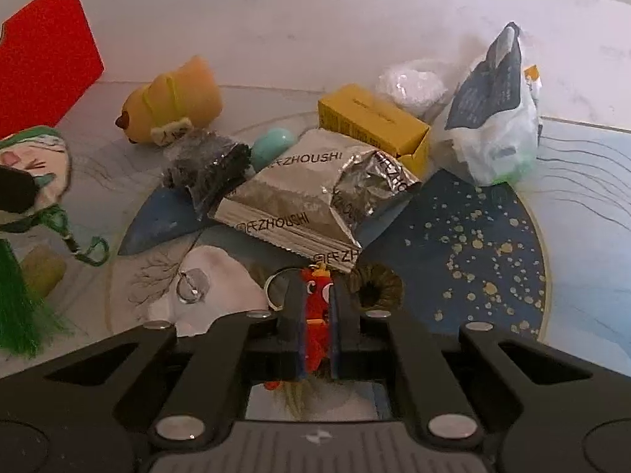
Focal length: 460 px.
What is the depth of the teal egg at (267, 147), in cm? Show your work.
Physical size ≈ 2.7 cm
Opposite edges: (252, 160), (289, 131)
Size in the image = √((289 - 252)² + (160 - 131)²) = 47 px
Depth = focal length · physical size / size in the image = 460 · 2.7 / 47 = 26.4 cm
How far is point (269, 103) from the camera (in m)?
0.35
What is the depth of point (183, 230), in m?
0.27
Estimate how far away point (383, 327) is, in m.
0.09
